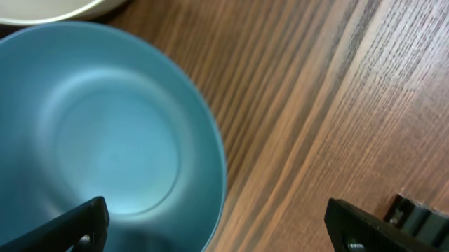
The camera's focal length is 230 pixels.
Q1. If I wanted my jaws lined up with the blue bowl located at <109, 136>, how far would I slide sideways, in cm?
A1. 9.9 to the left

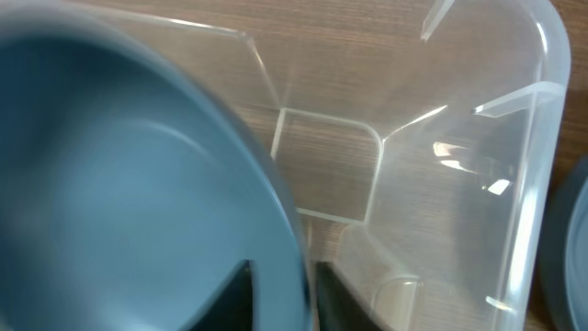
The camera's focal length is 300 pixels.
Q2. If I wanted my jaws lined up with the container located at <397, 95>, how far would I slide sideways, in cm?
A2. 7.6 to the right

